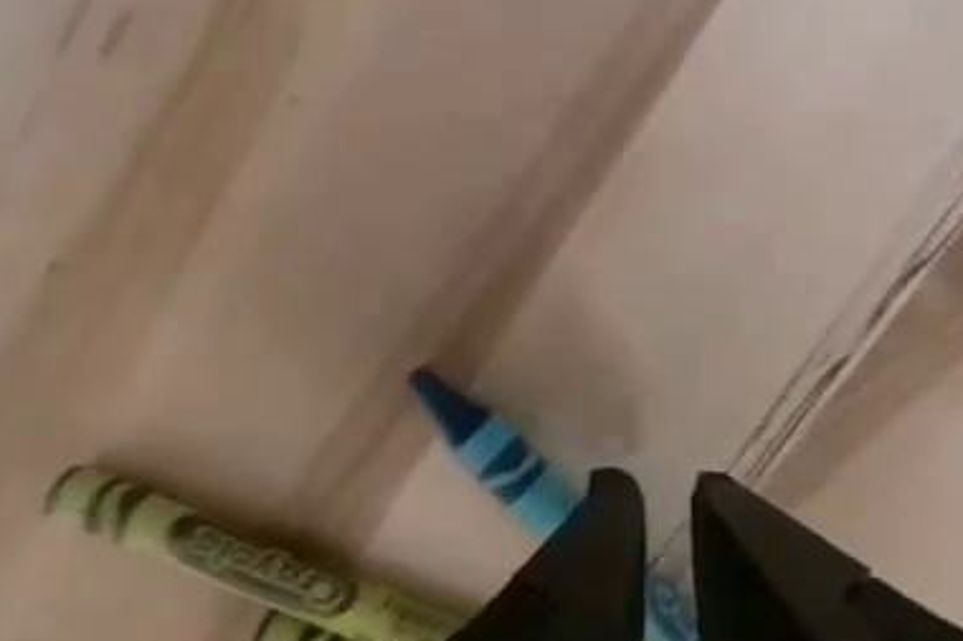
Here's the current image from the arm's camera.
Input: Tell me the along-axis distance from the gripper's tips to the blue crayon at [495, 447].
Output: 1.3 centimeters.
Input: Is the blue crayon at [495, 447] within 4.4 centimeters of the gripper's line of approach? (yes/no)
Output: yes
